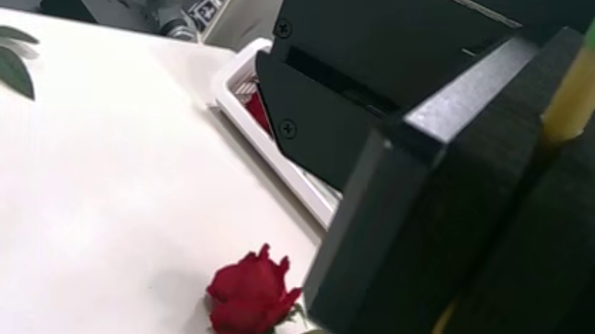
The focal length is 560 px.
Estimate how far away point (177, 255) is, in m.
0.48
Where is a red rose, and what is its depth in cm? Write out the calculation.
Pixel: (248, 299)
Opposite edges: (211, 321), (283, 279)
Size in pixels = √((283 − 211)² + (321 − 279)²) = 83 px
True size ≈ 6.5 cm
Distance = focal length × true size ÷ size in pixels = 560 × 6.5 ÷ 83 = 43.9 cm
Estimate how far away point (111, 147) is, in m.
0.53
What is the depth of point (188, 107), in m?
0.74
